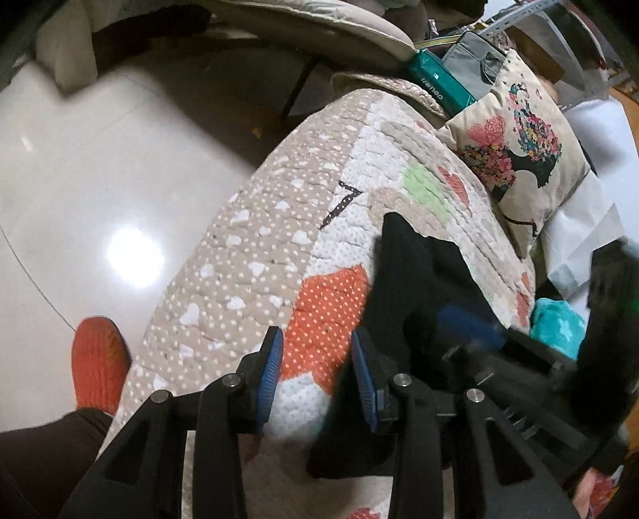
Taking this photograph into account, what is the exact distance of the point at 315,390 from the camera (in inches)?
5.66

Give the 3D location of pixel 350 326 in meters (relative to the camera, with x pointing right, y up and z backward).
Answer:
(0.023, -0.041, -0.170)

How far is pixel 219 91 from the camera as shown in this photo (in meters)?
0.59

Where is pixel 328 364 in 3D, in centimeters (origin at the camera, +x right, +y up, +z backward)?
(0.6, -6.3, -15.3)

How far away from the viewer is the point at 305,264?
0.18 m

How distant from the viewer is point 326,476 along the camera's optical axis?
0.378 ft

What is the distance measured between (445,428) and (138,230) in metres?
0.55

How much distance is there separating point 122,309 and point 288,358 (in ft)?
1.31

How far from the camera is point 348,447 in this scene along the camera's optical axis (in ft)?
0.40

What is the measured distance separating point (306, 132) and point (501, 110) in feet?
1.31

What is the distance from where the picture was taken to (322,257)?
184 millimetres

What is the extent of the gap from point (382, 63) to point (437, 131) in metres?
0.18

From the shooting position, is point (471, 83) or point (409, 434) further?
point (471, 83)

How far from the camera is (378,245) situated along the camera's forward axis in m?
0.21

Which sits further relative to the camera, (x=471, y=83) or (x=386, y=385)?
(x=471, y=83)

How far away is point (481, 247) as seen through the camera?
0.34 metres

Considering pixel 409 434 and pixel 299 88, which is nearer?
pixel 409 434

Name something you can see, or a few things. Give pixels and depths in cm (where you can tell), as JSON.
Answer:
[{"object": "printed cushion", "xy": [519, 148]}, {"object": "black cloth", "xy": [399, 280], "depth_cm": 17.2}, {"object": "orange slipper", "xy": [100, 367]}, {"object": "pale glossy floor", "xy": [80, 180]}, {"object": "teal box", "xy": [439, 84], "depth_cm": 35.7}]
